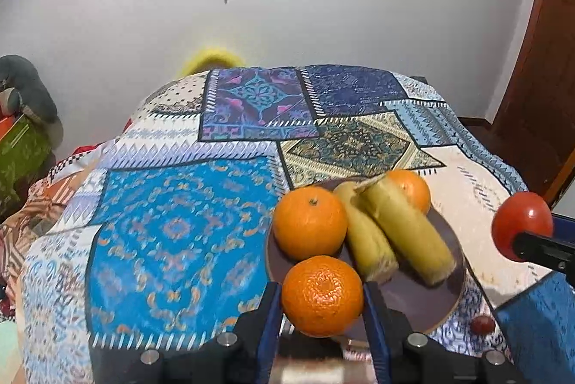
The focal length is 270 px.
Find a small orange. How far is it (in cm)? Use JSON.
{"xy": [322, 297], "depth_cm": 10.6}
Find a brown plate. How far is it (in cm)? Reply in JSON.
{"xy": [427, 306], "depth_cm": 21.8}
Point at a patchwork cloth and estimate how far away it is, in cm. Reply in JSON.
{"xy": [154, 256], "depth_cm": 21.8}
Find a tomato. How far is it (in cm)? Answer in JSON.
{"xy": [525, 211], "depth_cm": 13.6}
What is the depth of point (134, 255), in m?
0.209
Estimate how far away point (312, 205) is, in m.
0.222
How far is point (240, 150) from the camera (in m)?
0.376
